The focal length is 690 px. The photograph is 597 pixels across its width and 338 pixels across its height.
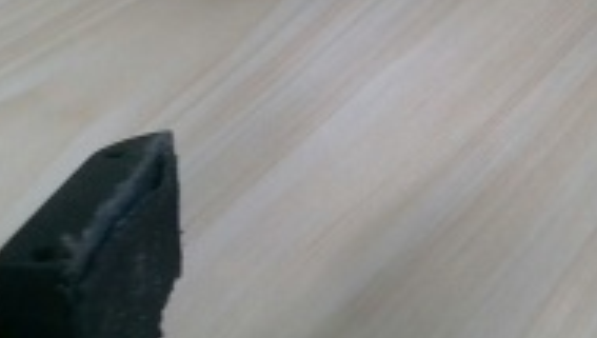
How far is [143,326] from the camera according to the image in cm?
8.7

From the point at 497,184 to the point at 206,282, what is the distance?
0.09 m

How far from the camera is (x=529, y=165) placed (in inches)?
8.27

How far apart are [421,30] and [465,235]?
77 millimetres

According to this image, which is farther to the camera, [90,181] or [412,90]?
[412,90]

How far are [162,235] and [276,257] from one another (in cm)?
9.8

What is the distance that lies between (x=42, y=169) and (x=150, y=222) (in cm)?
12.1

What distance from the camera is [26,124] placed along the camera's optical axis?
203 millimetres

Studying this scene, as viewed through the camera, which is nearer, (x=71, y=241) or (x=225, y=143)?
(x=71, y=241)

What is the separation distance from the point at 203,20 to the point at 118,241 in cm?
16.1

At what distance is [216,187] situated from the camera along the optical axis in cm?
19.8

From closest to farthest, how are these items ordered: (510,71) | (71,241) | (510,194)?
(71,241) < (510,194) < (510,71)

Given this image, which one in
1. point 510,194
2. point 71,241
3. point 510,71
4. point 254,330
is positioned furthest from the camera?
point 510,71

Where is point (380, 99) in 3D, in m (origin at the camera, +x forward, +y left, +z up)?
(0.218, -0.026, 0.022)

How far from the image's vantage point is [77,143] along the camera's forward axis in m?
0.20

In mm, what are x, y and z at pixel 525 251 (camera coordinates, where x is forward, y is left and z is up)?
(196, -66, -24)

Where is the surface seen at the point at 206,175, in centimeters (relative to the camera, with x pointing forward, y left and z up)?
(19.9, 2.6, -0.2)

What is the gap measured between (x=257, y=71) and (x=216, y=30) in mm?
22

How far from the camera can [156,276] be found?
91 mm

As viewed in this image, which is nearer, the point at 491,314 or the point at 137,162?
the point at 137,162

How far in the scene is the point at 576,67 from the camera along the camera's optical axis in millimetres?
232

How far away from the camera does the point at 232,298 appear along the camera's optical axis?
0.599 ft

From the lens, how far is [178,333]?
17.7 centimetres
